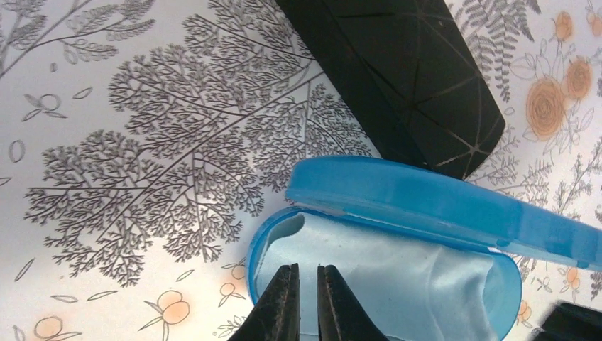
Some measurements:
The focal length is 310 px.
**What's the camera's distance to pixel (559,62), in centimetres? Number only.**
20.9

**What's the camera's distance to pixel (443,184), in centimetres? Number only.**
8.2

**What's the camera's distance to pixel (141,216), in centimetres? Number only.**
12.2

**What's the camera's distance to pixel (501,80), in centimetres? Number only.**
19.0

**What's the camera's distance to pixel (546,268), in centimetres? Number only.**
22.0

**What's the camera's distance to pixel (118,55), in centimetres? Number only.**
11.5

